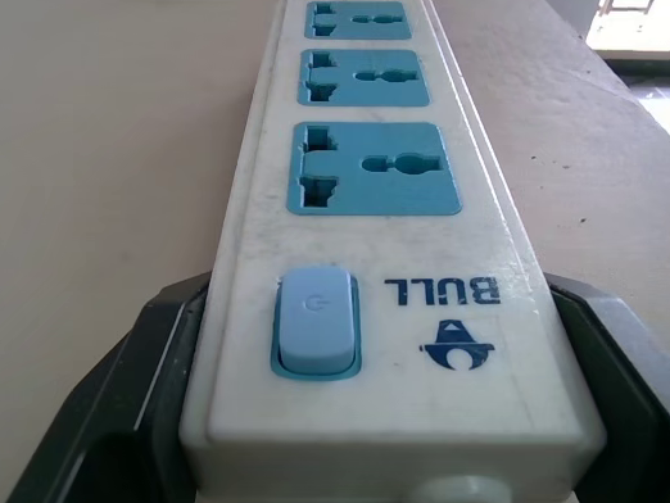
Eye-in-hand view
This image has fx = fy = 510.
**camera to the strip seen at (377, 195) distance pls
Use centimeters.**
9.7 cm.

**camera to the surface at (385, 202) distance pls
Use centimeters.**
9.5 cm.

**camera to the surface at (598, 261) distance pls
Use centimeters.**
13.6 cm.

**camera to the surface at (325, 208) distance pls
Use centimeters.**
9.4 cm.

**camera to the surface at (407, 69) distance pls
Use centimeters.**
13.7 cm.

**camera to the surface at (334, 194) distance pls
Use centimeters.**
9.7 cm.

